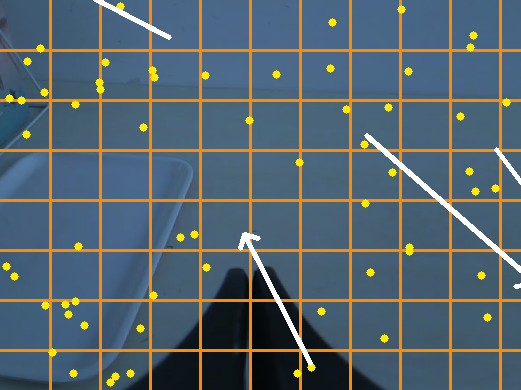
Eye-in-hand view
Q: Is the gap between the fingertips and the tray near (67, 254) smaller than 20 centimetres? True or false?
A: false
